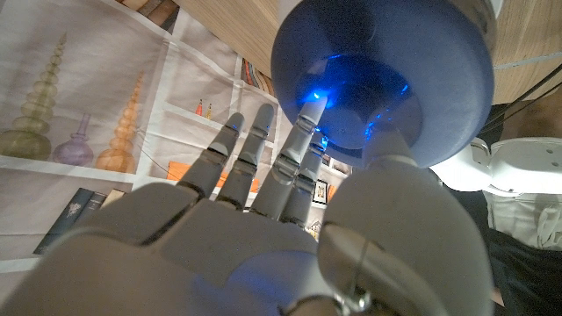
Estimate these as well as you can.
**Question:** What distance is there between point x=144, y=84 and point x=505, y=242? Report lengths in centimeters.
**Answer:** 134.5

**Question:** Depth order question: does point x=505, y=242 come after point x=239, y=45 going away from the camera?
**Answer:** yes

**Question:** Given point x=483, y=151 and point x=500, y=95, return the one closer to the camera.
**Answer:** point x=483, y=151

